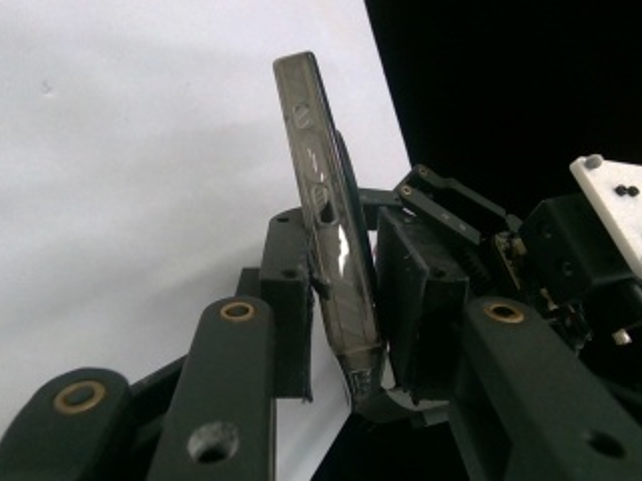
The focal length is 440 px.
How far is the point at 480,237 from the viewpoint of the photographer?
0.764 ft

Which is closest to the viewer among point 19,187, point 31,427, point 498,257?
point 31,427

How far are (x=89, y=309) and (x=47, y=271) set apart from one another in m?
0.022

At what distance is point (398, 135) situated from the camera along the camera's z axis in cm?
49.9

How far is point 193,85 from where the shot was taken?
0.778ft

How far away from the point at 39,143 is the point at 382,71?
402mm

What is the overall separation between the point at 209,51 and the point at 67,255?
0.152 meters

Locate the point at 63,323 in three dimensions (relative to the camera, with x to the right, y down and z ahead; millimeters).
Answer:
(-97, 31, 158)

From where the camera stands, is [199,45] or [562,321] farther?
[199,45]

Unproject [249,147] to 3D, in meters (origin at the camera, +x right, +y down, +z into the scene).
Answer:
(-0.045, -0.058, 0.270)

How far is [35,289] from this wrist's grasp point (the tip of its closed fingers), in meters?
0.116

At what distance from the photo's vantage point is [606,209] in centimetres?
18.2

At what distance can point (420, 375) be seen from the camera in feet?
0.280

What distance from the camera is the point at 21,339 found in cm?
14.5

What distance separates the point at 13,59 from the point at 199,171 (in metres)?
0.095

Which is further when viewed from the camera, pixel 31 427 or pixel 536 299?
pixel 536 299

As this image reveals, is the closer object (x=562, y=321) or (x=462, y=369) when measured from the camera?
(x=462, y=369)

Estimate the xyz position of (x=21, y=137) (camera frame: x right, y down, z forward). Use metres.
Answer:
(-0.112, -0.039, 0.155)

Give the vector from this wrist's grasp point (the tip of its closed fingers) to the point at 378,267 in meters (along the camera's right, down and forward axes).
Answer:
(0.010, 0.000, -0.002)

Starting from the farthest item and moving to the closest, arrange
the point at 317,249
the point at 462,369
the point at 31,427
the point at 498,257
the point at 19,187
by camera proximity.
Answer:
the point at 498,257
the point at 19,187
the point at 317,249
the point at 462,369
the point at 31,427

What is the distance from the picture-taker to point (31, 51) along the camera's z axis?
0.164m

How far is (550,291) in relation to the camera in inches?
7.88

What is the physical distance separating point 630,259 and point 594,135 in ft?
3.570

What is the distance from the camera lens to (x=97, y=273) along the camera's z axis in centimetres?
17.2

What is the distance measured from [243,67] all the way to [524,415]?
272 mm

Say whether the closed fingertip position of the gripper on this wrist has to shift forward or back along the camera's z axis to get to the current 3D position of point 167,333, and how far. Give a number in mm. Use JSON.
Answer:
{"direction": "forward", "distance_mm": 84}

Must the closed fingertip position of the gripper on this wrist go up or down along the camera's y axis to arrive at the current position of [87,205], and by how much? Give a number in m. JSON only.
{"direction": "up", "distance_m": 0.021}
